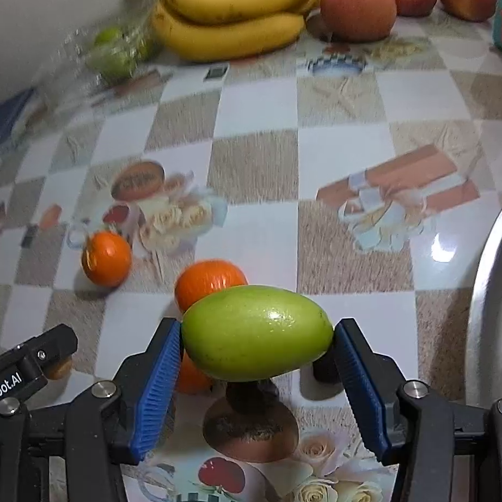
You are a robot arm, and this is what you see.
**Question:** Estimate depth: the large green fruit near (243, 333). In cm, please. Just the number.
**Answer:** 10.4

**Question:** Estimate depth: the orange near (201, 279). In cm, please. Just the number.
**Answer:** 16.7

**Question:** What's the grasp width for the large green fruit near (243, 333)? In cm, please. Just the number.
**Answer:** 3.4

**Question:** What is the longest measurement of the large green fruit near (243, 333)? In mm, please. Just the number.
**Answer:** 49

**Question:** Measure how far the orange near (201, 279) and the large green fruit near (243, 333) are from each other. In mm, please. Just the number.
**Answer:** 68

